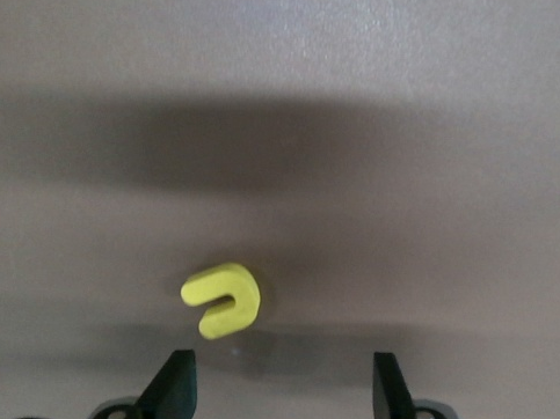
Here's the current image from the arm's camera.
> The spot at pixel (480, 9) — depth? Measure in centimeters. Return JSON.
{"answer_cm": 13.4}
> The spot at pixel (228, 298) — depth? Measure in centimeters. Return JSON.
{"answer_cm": 16.5}
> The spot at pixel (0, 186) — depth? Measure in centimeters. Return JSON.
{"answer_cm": 16.2}
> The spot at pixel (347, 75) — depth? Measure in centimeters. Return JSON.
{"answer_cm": 14.3}
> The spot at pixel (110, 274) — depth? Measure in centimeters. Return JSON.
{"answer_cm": 16.8}
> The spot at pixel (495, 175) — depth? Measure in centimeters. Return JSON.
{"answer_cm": 14.7}
